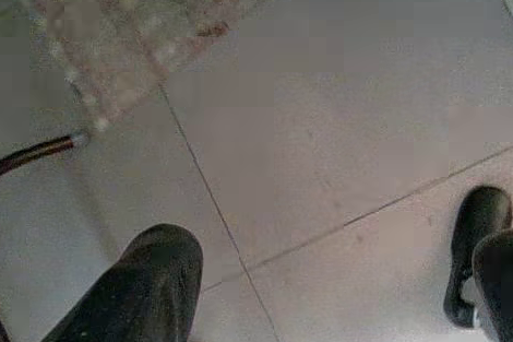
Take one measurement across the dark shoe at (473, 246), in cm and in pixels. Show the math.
Actual size ≈ 18.5 cm
Edges: (448, 316), (496, 188)
Apparent size = √((496 - 448)² + (316 - 188)²) = 137 px
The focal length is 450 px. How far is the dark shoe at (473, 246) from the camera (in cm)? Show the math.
Distance = focal length × actual size / apparent size = 450 × 18.5 / 137 = 60.8 cm
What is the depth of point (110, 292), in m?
0.070
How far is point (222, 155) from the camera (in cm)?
65.8
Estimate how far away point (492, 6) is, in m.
0.570
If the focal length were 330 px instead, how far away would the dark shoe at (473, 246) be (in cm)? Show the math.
Distance = focal length × actual size / apparent size = 330 × 18.5 / 137 = 44.6 cm
